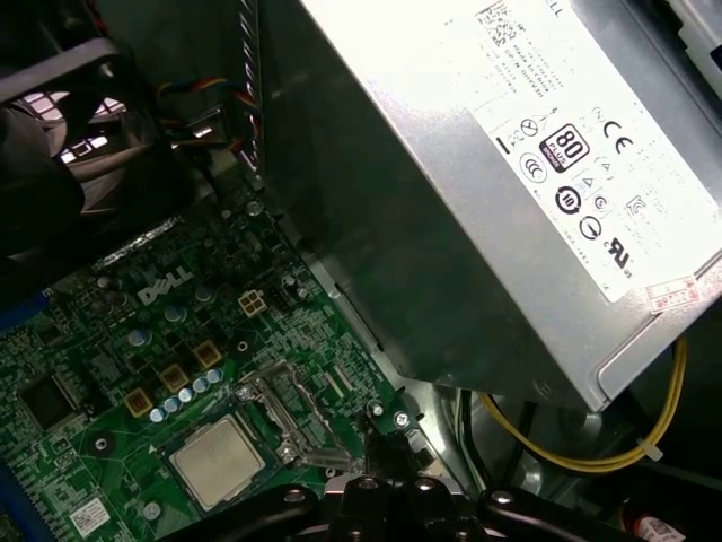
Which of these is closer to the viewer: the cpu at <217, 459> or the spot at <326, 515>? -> The spot at <326, 515>
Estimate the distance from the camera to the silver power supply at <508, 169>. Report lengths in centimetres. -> 10.2 cm
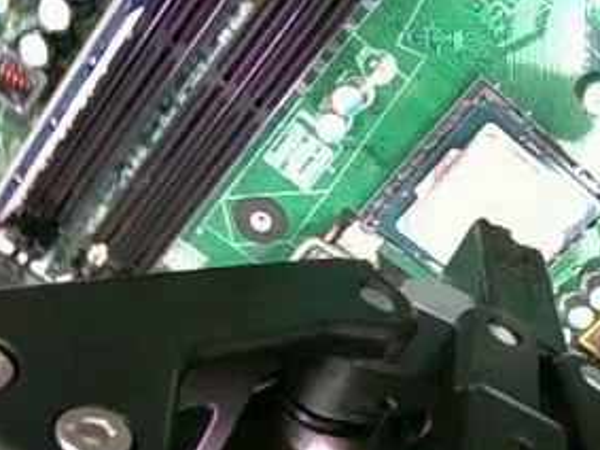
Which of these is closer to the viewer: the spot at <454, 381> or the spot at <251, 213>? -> The spot at <454, 381>
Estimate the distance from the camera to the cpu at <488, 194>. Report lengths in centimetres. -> 18.6 cm
